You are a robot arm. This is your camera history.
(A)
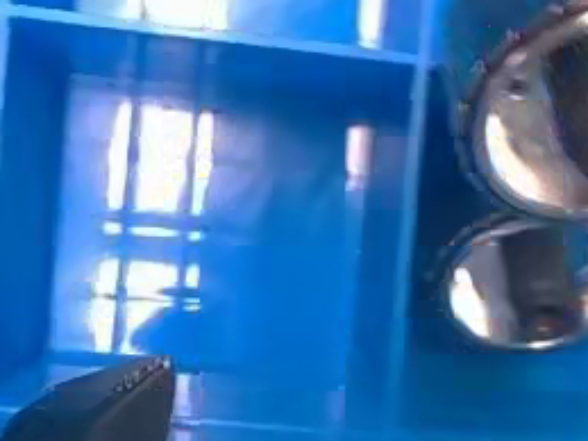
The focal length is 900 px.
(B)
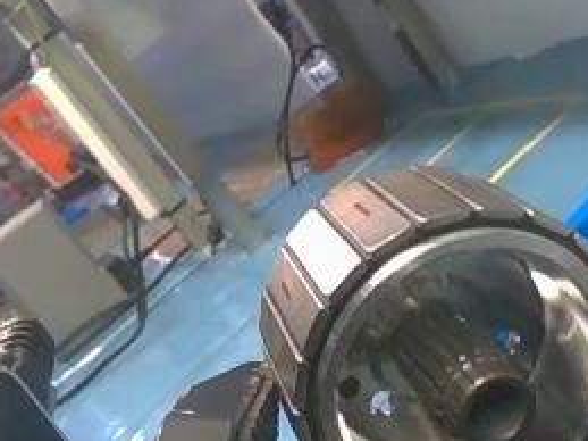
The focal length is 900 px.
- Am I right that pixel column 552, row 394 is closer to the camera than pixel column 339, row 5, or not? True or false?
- True.
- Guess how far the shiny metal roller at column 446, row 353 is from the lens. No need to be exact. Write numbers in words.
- Nine centimetres.
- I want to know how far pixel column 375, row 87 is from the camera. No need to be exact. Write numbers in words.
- One hundred twelve centimetres.
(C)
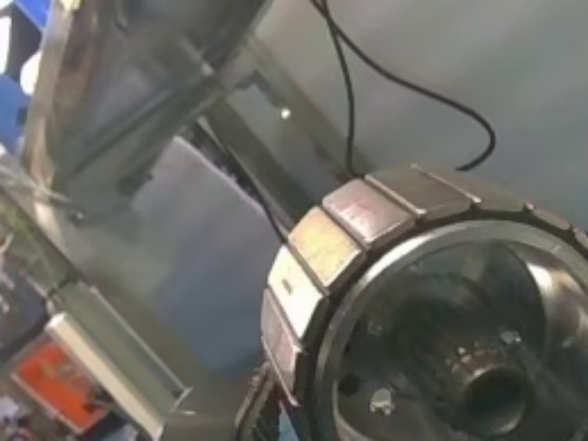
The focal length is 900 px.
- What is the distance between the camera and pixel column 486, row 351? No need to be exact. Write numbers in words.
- Nine centimetres.
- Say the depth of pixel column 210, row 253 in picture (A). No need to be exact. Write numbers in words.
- Sixteen centimetres.
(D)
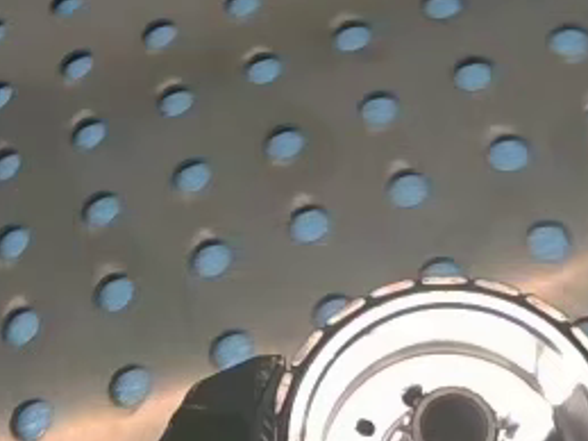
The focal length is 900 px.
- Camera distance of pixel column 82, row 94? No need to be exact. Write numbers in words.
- Seventeen centimetres.
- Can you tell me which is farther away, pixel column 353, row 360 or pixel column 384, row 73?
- Pixel column 384, row 73.
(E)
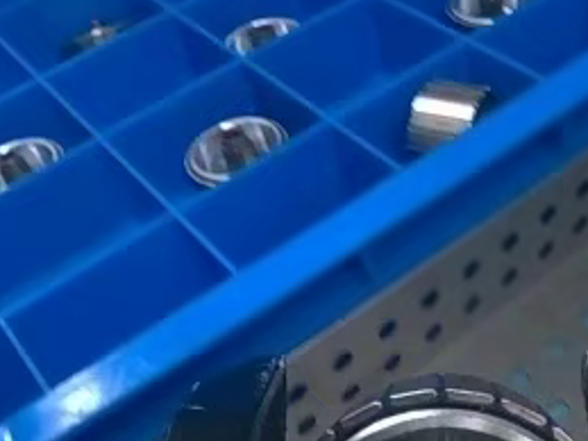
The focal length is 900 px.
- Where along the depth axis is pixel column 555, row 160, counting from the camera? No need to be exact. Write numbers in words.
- Twenty-six centimetres.
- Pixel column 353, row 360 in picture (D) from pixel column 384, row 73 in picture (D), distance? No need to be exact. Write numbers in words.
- Eight centimetres.
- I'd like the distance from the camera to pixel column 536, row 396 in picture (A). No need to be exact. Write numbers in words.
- Sixteen centimetres.
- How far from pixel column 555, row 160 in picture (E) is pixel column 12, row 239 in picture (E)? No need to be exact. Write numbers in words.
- Eighteen centimetres.
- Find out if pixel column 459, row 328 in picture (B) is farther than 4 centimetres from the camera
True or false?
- True.
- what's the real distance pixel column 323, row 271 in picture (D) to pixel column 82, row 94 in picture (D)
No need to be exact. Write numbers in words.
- Six centimetres.
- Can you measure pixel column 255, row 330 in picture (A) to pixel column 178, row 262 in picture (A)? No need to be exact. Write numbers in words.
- Two centimetres.
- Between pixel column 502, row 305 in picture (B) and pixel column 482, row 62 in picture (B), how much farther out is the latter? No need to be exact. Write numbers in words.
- Ninety-two centimetres.
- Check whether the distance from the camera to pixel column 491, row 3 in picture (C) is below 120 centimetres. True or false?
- True.
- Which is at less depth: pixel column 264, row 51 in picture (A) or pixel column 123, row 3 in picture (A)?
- Pixel column 264, row 51 in picture (A).
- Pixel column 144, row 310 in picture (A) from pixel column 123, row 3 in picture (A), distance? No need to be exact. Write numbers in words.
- Five centimetres.
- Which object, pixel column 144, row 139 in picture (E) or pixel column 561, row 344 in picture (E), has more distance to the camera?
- Pixel column 144, row 139 in picture (E).
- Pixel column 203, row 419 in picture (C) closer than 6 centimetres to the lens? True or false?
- False.
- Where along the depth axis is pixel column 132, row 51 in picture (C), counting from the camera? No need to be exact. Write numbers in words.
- Seventy-one centimetres.
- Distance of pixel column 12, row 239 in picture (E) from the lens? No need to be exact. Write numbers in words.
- Thirty centimetres.
